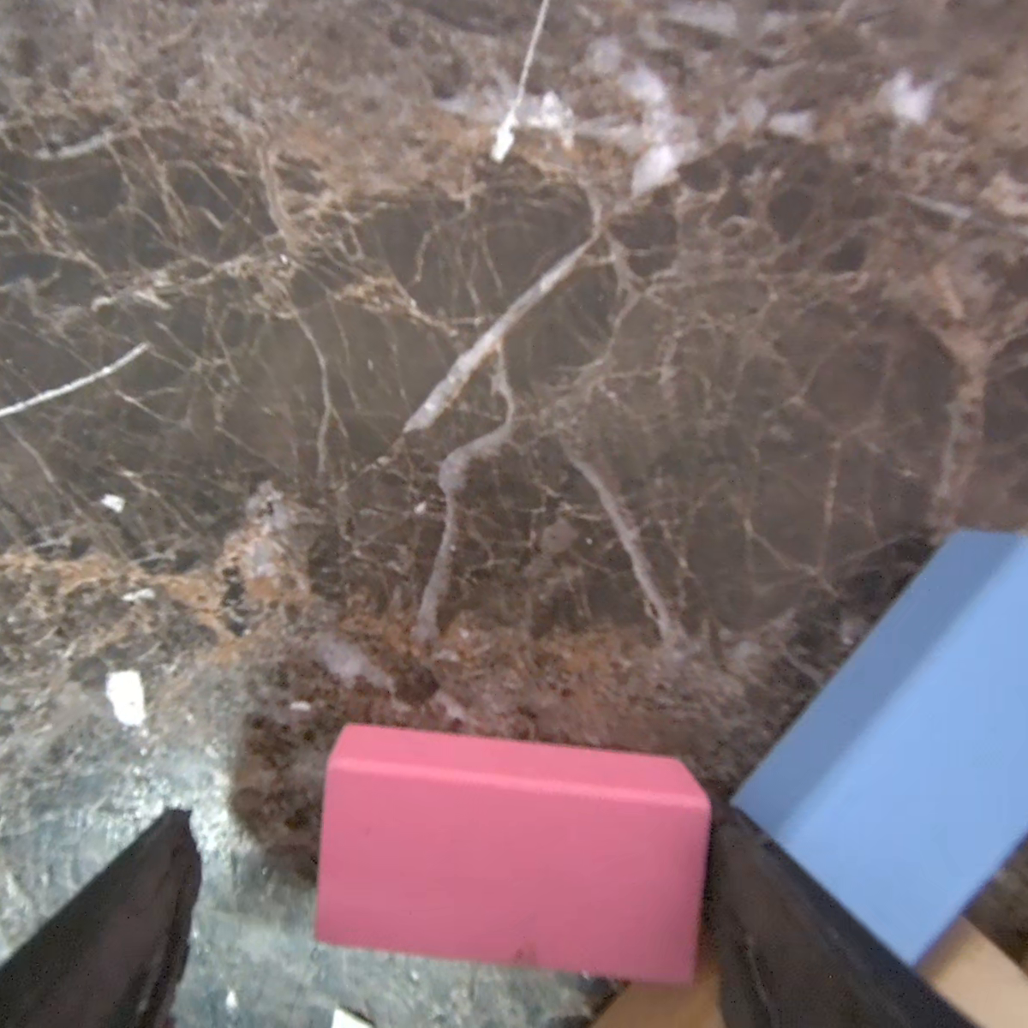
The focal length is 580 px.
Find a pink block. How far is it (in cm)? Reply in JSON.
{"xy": [502, 851], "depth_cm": 8.9}
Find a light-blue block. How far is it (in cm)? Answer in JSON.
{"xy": [999, 676], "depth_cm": 9.0}
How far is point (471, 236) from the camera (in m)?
0.101
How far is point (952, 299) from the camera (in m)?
0.099
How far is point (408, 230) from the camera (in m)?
0.102
